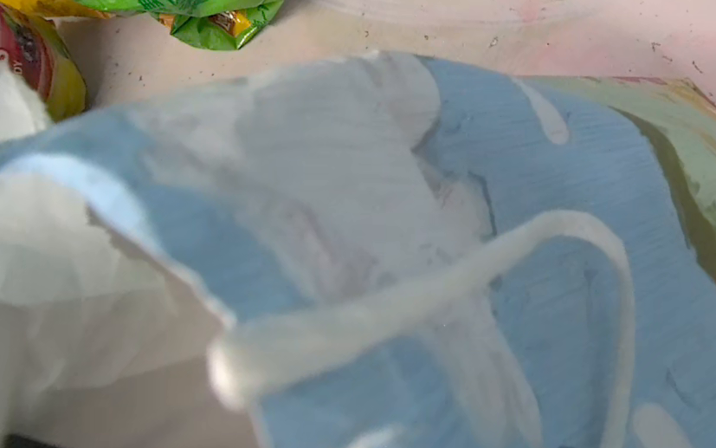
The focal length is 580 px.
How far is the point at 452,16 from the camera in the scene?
39.7 centimetres

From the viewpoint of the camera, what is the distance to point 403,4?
0.412 metres

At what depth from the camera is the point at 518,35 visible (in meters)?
0.377

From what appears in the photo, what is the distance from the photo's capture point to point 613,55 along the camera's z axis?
0.351m

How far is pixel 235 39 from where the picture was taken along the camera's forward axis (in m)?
0.437

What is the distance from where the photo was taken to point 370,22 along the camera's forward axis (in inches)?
16.34
